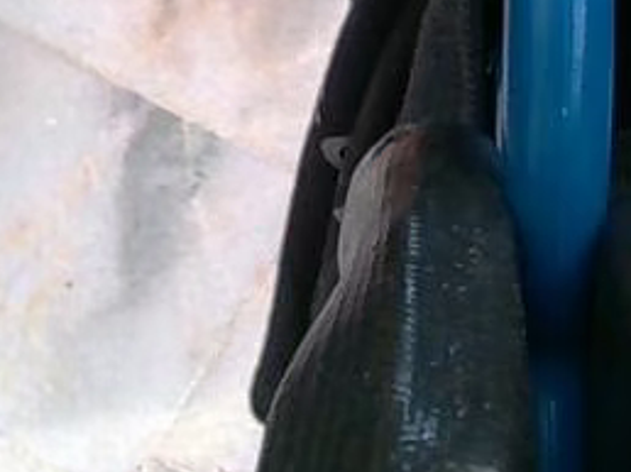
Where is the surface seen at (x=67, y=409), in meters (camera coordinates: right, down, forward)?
(-0.192, 0.135, 0.846)

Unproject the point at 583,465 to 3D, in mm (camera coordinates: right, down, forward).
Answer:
(20, 17, 73)

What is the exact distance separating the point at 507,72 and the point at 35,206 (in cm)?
87.6

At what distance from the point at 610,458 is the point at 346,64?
4.07 inches

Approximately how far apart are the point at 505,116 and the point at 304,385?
0.029 meters

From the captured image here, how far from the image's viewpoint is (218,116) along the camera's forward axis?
3.147ft

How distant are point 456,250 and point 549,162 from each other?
0.012 meters

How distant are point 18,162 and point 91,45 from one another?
0.138m

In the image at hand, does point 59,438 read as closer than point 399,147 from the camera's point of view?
No

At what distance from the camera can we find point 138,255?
900 millimetres

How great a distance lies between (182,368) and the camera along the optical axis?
0.860 m

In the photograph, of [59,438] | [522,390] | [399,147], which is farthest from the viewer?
[59,438]

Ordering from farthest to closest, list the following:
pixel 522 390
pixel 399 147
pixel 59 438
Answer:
1. pixel 59 438
2. pixel 399 147
3. pixel 522 390

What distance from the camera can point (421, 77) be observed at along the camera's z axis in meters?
0.105

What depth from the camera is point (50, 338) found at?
87.0cm

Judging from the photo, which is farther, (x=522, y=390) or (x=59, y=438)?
(x=59, y=438)

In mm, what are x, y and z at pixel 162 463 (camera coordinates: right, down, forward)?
(-115, 175, 828)

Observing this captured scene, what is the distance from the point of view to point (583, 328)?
0.250 feet

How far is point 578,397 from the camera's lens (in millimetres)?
75

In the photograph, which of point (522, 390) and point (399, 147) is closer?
point (522, 390)

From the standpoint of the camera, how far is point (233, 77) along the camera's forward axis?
0.978 metres

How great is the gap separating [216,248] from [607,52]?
83.3 centimetres

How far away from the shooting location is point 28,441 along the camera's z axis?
0.836 metres
